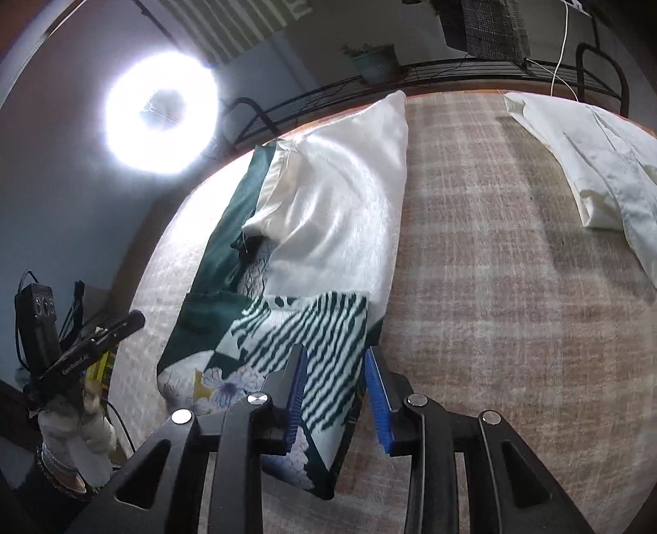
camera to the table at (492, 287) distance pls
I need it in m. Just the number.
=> 0.136
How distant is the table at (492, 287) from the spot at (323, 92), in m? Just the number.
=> 0.938
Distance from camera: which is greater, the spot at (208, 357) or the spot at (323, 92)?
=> spot at (323, 92)
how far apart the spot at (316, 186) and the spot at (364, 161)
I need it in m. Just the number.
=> 0.058
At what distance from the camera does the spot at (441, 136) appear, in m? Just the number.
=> 0.218
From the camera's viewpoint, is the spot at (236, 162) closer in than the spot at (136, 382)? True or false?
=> false
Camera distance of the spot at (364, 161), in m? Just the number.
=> 0.247
